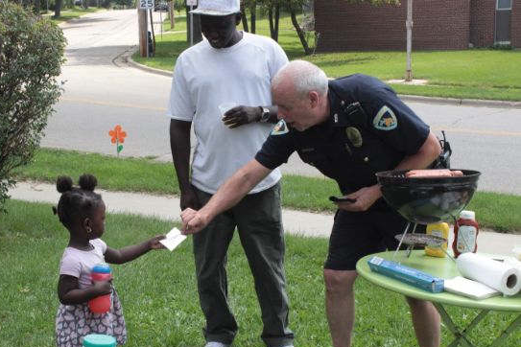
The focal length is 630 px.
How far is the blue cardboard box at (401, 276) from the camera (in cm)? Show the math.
Endpoints: (367, 261), (443, 289)
Real span ≈ 33.5 cm
Span in the image = √((443 − 367)² + (289 − 261)²) = 81 px
Depth = focal length × real span ÷ span in the image = 630 × 33.5 ÷ 81 = 260.6 cm
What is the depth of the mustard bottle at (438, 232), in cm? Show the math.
Endpoints: (438, 223), (436, 257)
Real span ≈ 16.5 cm
Span in the image = √((438 − 436)² + (257 − 223)²) = 34 px
Depth = focal length × real span ÷ span in the image = 630 × 16.5 ÷ 34 = 305.7 cm
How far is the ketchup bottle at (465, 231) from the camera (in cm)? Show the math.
Endpoints: (462, 210), (458, 256)
Real span ≈ 21.3 cm
Span in the image = √((462 − 458)² + (256 − 210)²) = 46 px
Depth = focal length × real span ÷ span in the image = 630 × 21.3 ÷ 46 = 291.7 cm
